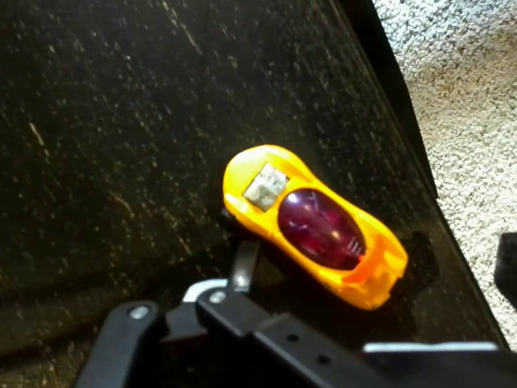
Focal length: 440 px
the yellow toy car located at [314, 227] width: 2.7cm
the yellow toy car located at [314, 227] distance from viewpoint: 14.7cm
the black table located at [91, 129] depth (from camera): 15.2cm
